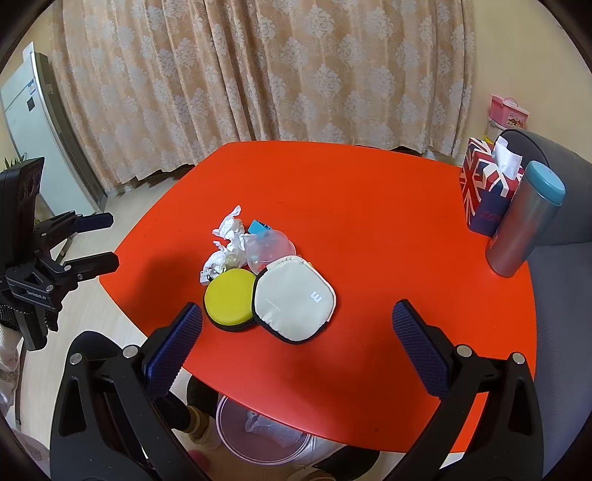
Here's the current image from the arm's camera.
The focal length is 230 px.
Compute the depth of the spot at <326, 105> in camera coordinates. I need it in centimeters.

Around 100.4 cm.

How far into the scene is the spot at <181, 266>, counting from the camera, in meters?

About 0.317 m.

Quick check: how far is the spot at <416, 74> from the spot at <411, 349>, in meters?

That's roughly 1.241 m.

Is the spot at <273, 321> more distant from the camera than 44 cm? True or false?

false

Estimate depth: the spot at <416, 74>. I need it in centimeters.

Looks like 78.5 cm.

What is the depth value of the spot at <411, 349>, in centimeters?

Approximately 8.5 cm.

